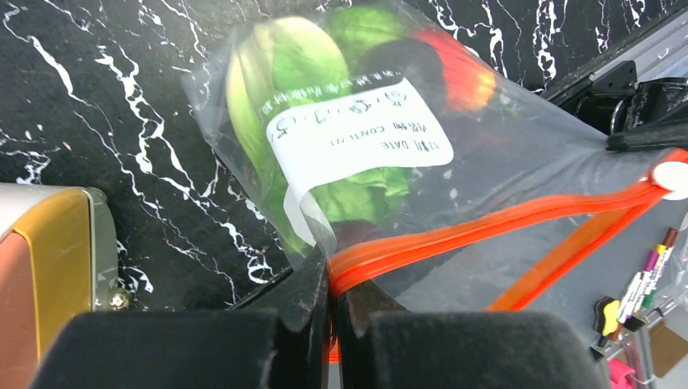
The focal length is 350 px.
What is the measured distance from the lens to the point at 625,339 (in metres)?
0.687

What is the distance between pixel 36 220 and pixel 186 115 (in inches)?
7.07

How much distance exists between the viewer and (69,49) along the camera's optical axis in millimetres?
295

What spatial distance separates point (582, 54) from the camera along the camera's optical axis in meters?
0.469

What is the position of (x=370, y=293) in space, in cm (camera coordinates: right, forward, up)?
(0.8, 8.4, -2.3)

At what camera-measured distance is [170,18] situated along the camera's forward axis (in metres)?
0.312

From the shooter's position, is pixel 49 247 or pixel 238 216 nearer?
pixel 49 247

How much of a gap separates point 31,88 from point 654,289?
0.990m

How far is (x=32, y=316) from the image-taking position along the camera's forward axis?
179mm

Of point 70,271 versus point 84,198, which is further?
point 84,198

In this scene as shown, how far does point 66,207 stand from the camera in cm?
21.5

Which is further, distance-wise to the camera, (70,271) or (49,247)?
(70,271)

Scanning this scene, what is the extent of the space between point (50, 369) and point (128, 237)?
372mm

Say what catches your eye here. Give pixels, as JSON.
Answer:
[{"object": "orange zipper", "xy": [487, 232]}]

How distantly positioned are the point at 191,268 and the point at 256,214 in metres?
0.091

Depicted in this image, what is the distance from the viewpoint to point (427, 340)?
0.032 m

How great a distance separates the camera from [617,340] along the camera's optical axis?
679 millimetres

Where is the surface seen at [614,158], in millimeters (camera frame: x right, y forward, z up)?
(143, 179, 20)
